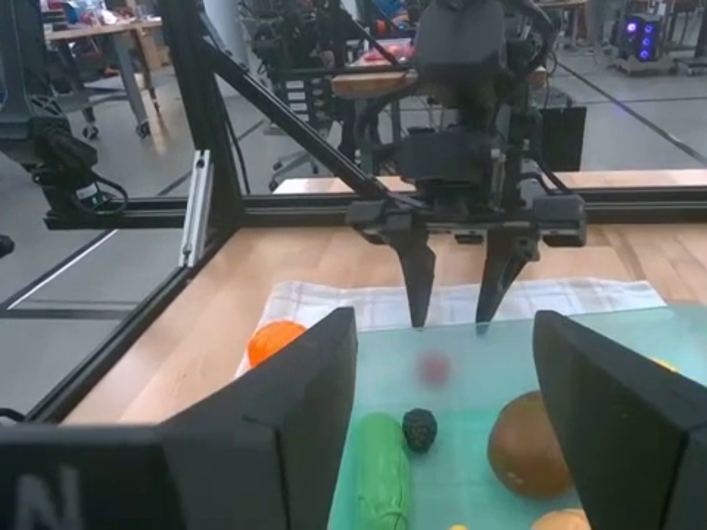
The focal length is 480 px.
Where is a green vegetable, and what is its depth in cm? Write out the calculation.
Position in the image: (385, 483)
Endpoints: (357, 471), (408, 471)
Size in the image = 408 − 357 = 51 px
Real size ≈ 2.9 cm
Distance = focal length × real size ÷ size in the image = 480 × 2.9 ÷ 51 = 27.3 cm
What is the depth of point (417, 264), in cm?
37.0
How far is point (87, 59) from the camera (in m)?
4.441
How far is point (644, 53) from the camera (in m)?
5.027
